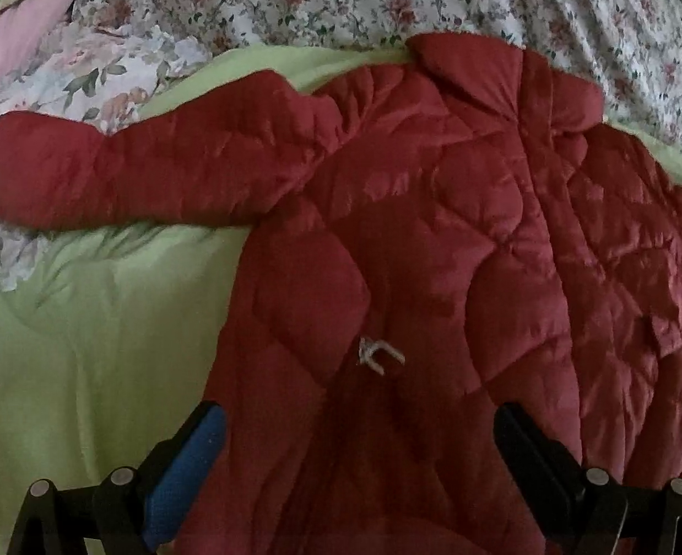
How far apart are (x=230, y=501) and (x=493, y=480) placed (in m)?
0.139

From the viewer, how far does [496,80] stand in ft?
1.002

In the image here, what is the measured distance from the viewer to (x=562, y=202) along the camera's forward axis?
0.876ft

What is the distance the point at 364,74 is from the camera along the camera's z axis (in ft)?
1.056

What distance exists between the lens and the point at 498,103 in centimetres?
30.9

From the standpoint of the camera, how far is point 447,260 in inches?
9.00

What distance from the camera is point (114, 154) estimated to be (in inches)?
11.79

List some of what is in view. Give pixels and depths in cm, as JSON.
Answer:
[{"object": "dark red quilted coat", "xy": [431, 256], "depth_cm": 23.0}, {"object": "light green sheet", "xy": [78, 345], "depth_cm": 23.4}]

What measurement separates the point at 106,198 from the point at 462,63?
39.1cm

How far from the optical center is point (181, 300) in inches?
9.79

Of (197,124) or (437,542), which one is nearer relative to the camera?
(437,542)

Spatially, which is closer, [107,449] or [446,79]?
[107,449]

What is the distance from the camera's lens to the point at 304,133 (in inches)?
10.60

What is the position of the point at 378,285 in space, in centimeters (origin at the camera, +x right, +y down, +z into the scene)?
(2.5, 0.5, 22.7)

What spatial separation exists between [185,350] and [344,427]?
128mm

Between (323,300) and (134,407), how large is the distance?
0.168 meters

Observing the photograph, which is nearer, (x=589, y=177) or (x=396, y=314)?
(x=396, y=314)

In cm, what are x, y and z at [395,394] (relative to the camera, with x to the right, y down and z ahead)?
(3.1, 6.8, 18.8)
